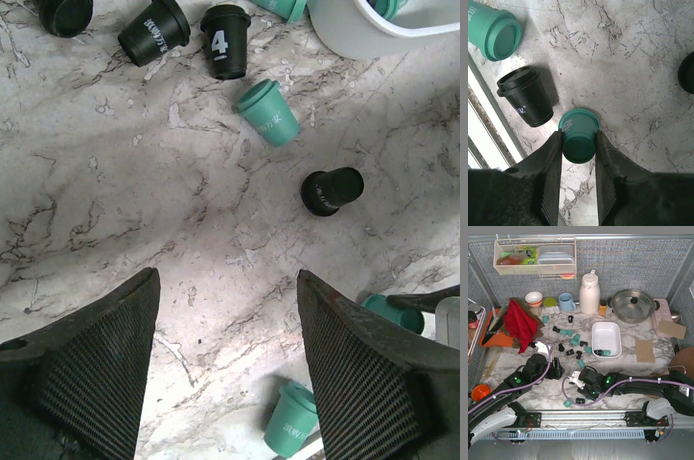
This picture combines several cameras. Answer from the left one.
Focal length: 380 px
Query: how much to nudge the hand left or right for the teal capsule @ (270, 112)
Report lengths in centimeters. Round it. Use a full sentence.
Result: The left/right gap between the gripper fingers and the teal capsule @ (270, 112) measures 3cm right.
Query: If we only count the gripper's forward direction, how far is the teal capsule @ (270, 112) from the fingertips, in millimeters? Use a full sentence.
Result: The teal capsule @ (270, 112) lies ahead of the gripper tips, along the gripper axis, by 151mm.
